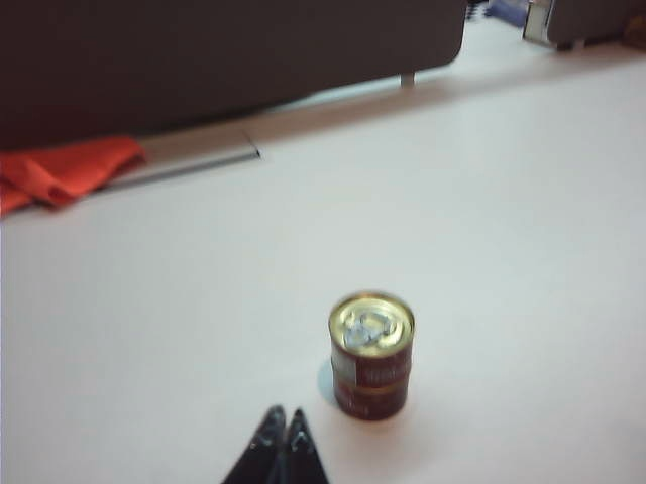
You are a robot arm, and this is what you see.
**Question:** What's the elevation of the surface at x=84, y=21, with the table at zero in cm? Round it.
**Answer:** about 17 cm

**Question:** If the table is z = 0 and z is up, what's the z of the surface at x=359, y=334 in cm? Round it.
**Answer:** about 7 cm

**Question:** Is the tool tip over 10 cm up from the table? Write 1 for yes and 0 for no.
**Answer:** 1

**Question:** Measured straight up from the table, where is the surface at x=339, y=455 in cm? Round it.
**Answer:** about 0 cm

